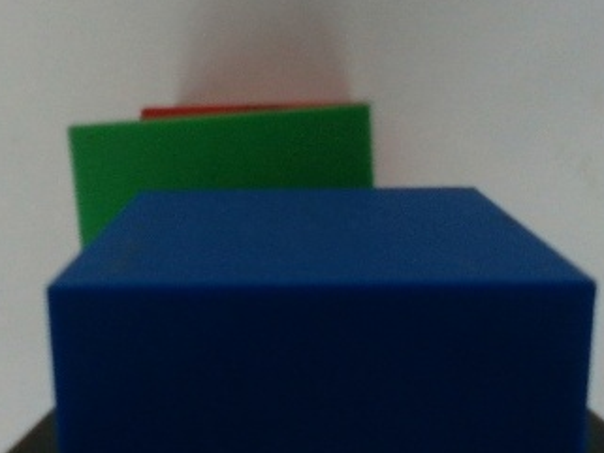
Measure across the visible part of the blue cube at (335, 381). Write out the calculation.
True size ~ 5.5 cm
Edge pixels: (55, 381), (586, 381)
Size in the image = 586 - 55 = 531 px
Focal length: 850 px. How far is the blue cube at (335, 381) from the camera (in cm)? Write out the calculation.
Distance from the camera = focal length * true size / size in the image = 850 * 5.5 / 531 = 8.8 cm
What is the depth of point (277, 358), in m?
0.087
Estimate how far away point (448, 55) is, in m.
0.225
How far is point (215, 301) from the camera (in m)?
0.086
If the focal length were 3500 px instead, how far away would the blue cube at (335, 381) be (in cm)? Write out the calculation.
Distance from the camera = focal length * true size / size in the image = 3500 * 5.5 / 531 = 36.3 cm
